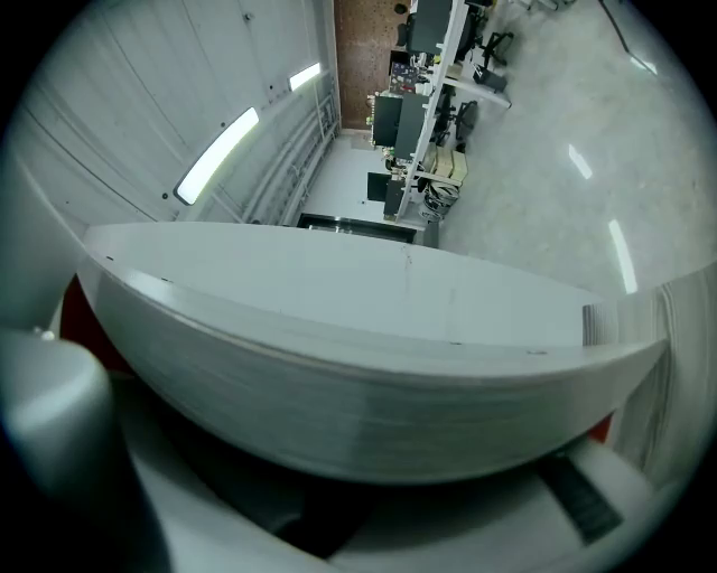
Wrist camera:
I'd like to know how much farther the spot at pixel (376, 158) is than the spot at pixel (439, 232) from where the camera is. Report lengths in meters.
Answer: ~0.88 m.
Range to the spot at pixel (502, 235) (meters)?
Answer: ~1.22 m.
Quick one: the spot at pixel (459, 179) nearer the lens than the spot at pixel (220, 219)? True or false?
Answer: False.
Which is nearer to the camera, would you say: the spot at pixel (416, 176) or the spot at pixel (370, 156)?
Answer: The spot at pixel (416, 176).
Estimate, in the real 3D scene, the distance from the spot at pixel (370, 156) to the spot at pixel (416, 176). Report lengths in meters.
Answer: ~2.15 m.
